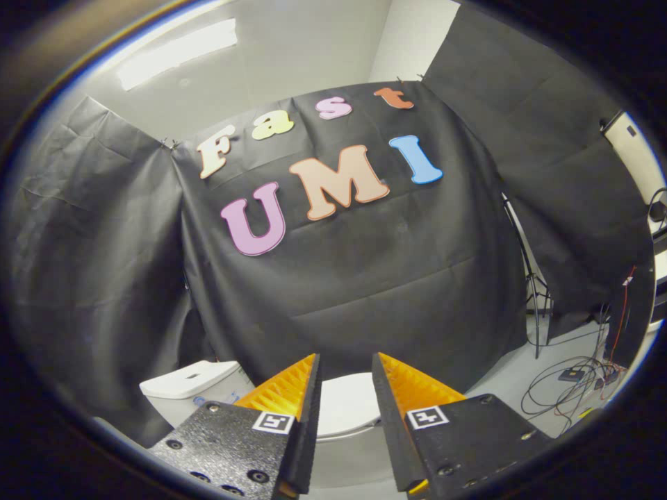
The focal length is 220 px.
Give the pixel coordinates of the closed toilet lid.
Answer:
(346, 406)

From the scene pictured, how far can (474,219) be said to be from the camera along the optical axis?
0.714m

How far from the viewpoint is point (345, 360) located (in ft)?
2.239

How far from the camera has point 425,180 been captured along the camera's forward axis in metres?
0.775

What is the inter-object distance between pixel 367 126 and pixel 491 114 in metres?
0.591

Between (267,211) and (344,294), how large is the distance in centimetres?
44.9

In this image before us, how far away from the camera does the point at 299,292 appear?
74.0cm

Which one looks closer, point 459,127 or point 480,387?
point 480,387

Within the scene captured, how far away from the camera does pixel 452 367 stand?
0.633 m

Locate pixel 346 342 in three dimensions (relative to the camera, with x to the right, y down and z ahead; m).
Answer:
(0.039, 0.357, 0.694)

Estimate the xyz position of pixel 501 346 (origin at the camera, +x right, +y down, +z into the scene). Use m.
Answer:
(0.675, 0.446, 0.628)

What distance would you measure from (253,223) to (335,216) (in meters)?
0.312

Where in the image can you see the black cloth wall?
(349, 292)

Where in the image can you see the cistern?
(193, 388)

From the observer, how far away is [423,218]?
2.470 ft

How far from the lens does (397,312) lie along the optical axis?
695 mm

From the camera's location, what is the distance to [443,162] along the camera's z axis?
780mm

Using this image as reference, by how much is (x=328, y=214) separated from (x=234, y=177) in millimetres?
474

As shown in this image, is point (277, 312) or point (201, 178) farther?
point (201, 178)
